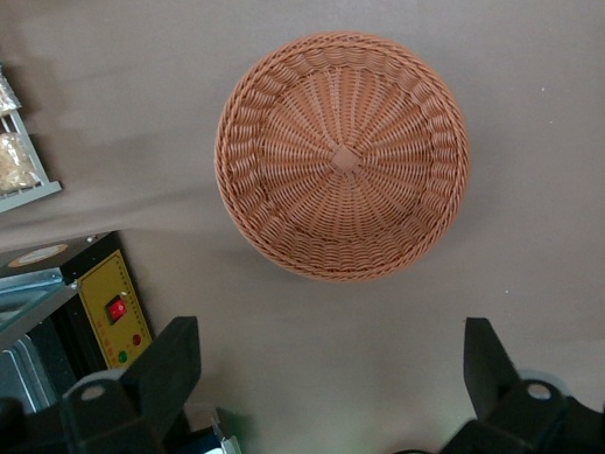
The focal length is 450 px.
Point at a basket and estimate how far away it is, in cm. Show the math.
Position in the image: (344, 155)
Edges: (216, 156), (468, 156)
Apparent span = 468 - 216 = 252 px
Actual span ≈ 28.9 cm
Depth = focal length * actual span / apparent span = 450 * 28.9 / 252 = 51.6 cm
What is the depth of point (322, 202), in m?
0.577
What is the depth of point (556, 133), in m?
0.573
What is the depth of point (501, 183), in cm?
58.7
